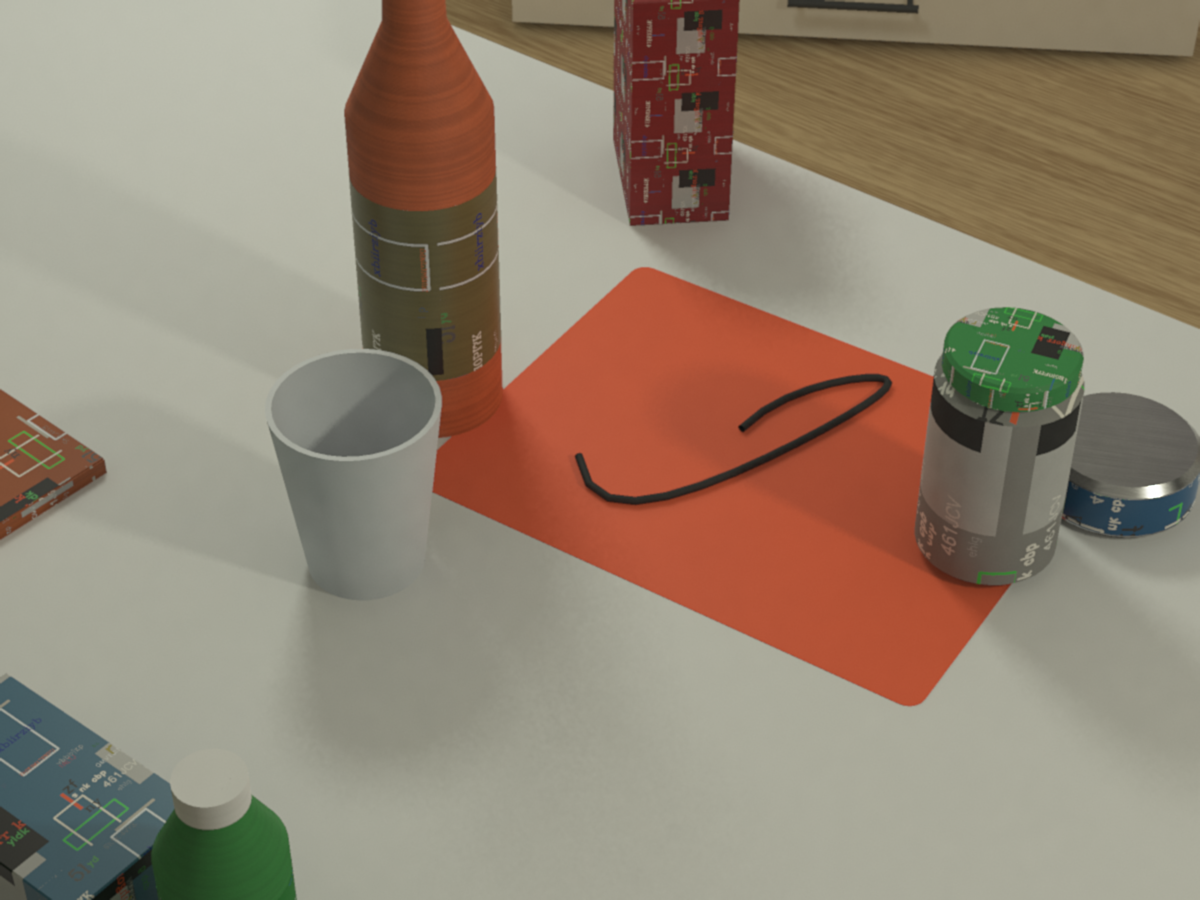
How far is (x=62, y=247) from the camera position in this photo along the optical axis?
1.399m

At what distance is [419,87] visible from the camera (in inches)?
44.67

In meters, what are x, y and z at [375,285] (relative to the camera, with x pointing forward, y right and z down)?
(1.209, -0.117, -0.086)

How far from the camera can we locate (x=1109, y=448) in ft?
3.960

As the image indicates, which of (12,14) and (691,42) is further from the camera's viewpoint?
(12,14)

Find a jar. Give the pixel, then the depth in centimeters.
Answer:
(999, 445), 111.2 centimeters

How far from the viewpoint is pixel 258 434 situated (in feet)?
4.158

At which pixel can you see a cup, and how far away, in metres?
[359,496], 1.111 metres

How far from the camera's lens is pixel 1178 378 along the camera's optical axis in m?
1.308

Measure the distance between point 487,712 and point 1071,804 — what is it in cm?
27.7

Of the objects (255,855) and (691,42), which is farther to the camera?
(691,42)

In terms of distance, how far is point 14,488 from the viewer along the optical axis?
121.8cm

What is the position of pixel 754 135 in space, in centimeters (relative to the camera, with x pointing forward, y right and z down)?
(281.3, 18.7, -38.1)

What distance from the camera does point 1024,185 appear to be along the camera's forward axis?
8.969 feet

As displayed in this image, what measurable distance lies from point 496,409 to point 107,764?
357 millimetres

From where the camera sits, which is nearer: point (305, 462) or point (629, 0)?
point (305, 462)

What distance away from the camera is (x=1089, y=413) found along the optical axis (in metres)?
1.229

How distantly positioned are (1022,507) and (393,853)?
35.0 cm

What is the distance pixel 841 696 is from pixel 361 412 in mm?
280
